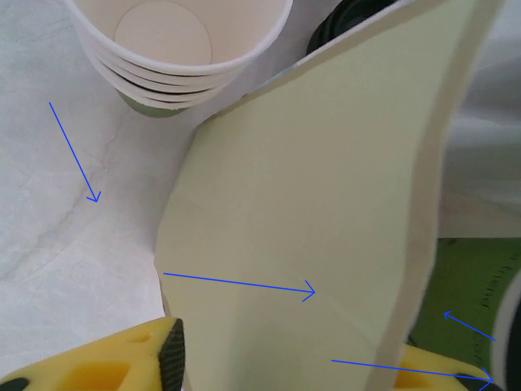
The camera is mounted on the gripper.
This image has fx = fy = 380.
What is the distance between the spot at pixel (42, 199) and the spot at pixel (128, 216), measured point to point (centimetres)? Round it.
6
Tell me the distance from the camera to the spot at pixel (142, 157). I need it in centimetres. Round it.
29
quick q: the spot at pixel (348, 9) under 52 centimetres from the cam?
yes
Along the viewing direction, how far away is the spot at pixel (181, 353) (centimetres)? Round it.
9
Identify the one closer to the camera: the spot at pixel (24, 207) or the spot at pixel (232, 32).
spot at pixel (232, 32)
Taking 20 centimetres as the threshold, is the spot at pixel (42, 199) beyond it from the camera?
yes
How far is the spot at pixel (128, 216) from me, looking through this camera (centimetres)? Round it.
29
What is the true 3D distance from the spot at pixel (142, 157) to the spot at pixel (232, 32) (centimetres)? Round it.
13
